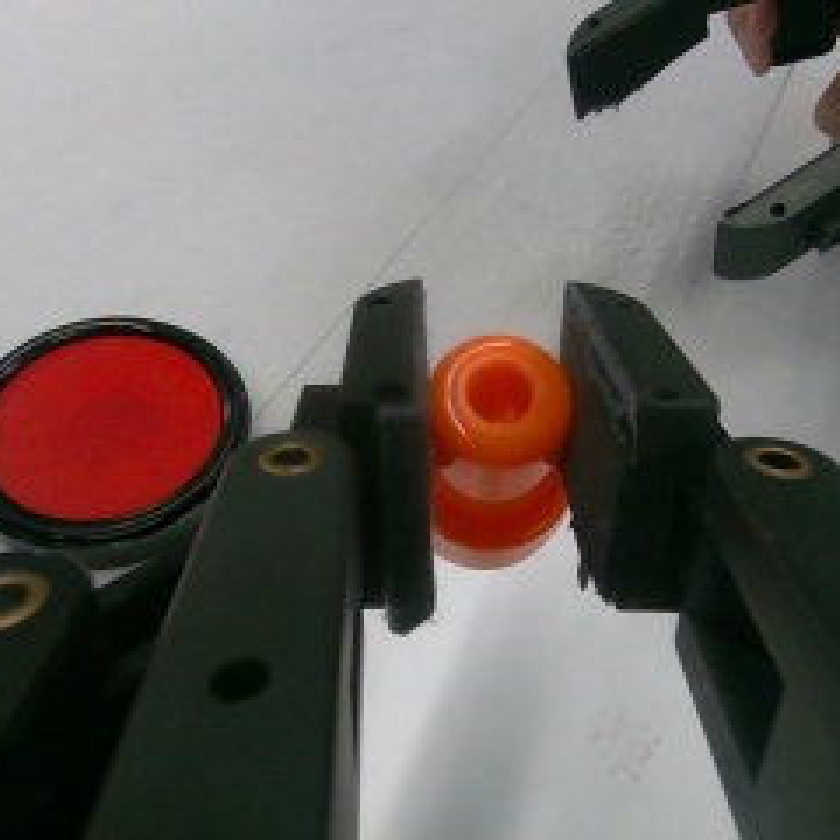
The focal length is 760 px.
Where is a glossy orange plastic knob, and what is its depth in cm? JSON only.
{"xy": [498, 383], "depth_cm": 10.5}
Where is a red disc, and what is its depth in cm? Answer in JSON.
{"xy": [103, 428], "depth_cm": 18.4}
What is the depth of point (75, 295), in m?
0.222
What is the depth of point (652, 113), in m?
0.326
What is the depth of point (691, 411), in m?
0.083
